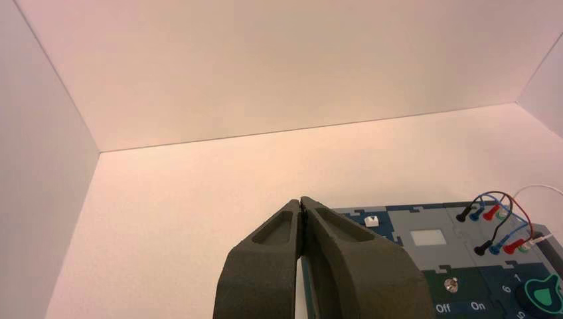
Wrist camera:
Tell me how far into the scene the surface at (175, 269) sits, measured from the camera. Use millimetres. -> 472 mm
Please determine how far apart the surface at (175, 269) and the surface at (74, 263) are. Use millimetres. -> 171 mm
What's the z-distance of the surface at (512, 53) from the camera? Use millimetres. -> 687 mm
Which of these two is further from the camera: the surface at (74, 263), the surface at (310, 149)? -> The surface at (310, 149)
How far does the surface at (50, 39) lie from the point of view of this shot? Use millimetres. -> 466 mm
